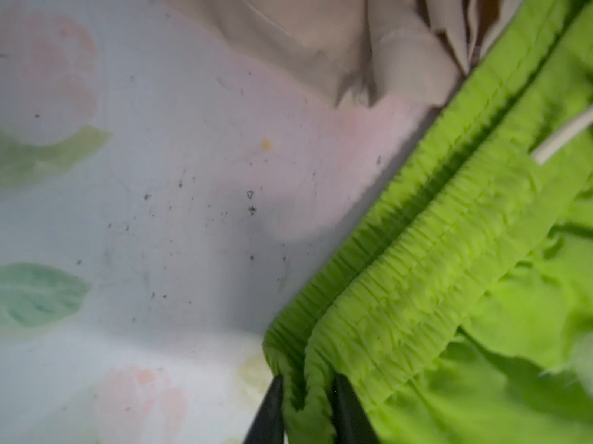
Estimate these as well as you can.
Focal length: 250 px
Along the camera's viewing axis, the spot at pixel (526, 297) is 110 mm out.
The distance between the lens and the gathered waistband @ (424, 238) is 103 mm.
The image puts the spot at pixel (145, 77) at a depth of 105 mm.
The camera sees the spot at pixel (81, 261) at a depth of 106 mm.
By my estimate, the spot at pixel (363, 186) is 116 mm from the camera.
